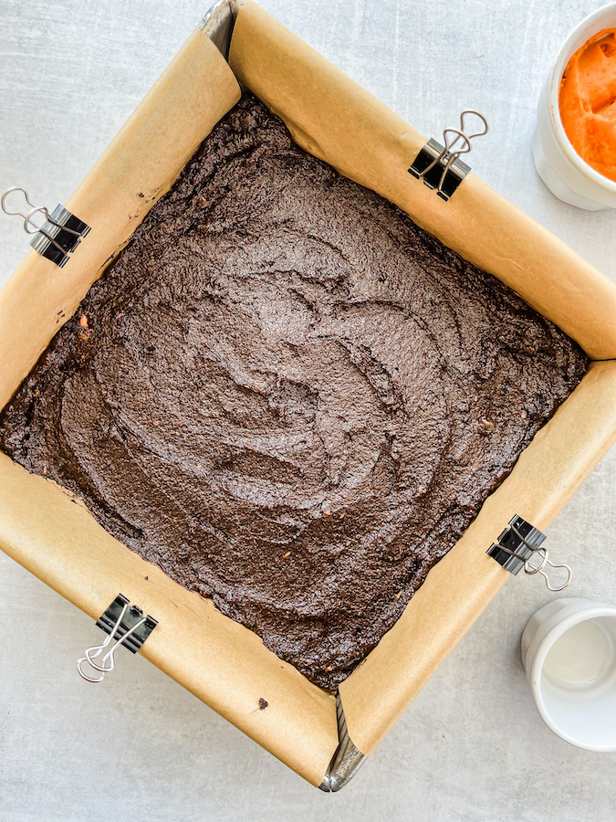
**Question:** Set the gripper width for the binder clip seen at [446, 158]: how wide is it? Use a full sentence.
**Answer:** The binder clip seen at [446, 158] is approximately 0.8 inches in width.

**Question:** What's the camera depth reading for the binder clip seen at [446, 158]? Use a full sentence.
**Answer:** From where the picture was taken, the binder clip seen at [446, 158] is about 11.4 inches away.

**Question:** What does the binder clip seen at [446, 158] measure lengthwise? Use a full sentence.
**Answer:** Tip to tip, the binder clip seen at [446, 158] measures about 1.4 inches.

